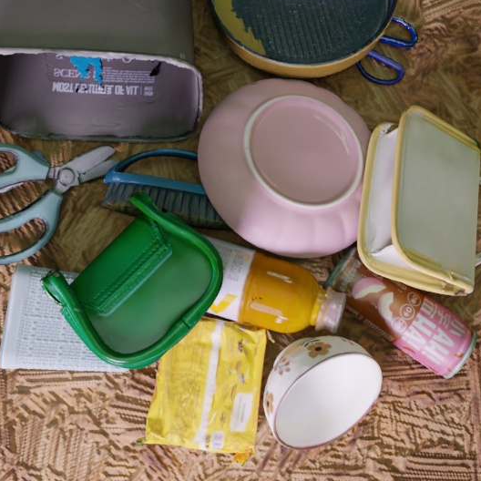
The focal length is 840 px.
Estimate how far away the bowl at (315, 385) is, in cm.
77.3
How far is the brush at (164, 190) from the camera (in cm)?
81.1
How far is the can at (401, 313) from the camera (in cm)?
80.8
